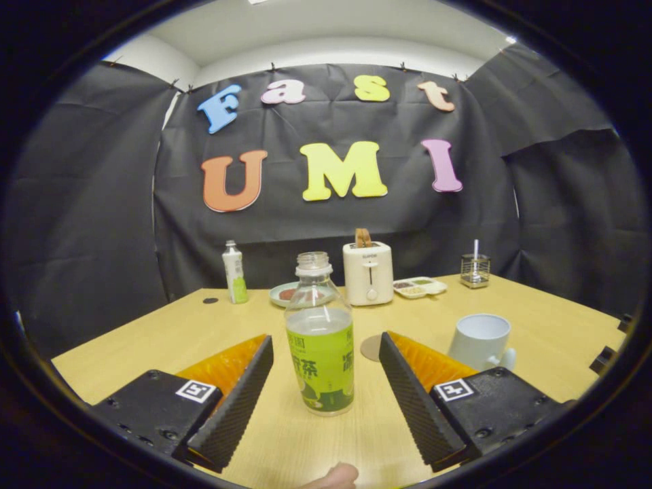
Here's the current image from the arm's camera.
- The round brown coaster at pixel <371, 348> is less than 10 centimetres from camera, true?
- no
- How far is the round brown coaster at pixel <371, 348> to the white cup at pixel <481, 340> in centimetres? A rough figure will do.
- approx 20 centimetres
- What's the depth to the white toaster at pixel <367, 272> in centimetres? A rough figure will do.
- 50 centimetres, roughly.
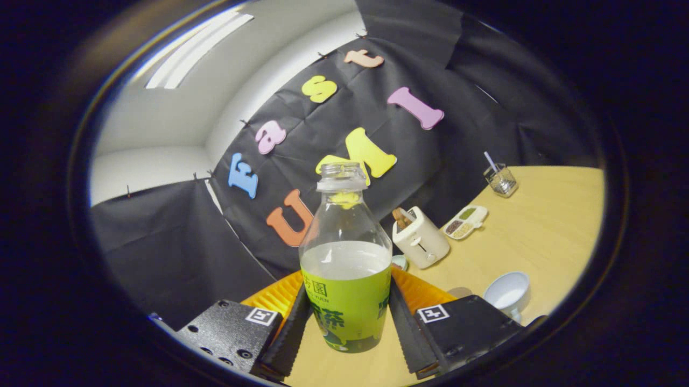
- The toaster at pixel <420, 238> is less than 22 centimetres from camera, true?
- no
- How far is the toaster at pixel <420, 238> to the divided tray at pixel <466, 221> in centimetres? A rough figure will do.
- approx 22 centimetres
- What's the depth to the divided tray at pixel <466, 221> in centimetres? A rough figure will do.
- 49 centimetres, roughly.
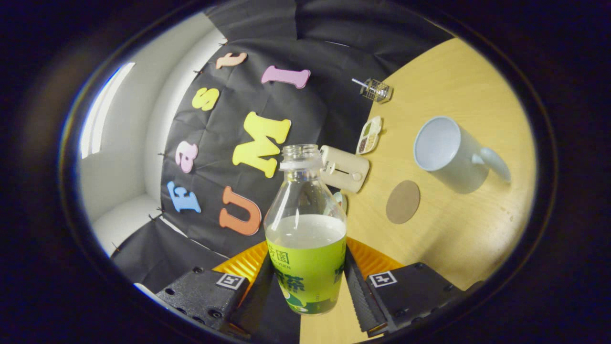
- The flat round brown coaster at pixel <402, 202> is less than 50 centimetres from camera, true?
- yes
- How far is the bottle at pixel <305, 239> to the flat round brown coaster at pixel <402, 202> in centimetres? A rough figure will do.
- approx 29 centimetres
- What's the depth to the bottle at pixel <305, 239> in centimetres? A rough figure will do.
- 9 centimetres, roughly.
